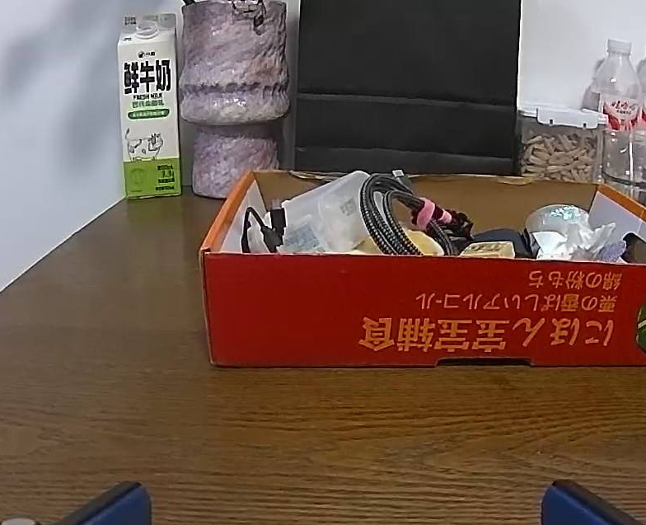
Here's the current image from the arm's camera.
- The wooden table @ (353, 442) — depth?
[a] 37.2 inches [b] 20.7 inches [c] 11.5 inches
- c
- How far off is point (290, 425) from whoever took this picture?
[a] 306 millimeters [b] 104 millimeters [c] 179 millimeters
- a
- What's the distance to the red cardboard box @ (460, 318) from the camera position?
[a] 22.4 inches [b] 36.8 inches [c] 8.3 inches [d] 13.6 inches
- d
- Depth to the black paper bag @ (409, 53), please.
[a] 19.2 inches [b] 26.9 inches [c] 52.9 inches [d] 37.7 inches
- b
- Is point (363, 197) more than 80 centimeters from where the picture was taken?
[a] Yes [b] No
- b
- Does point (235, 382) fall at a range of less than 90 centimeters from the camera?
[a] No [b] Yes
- b
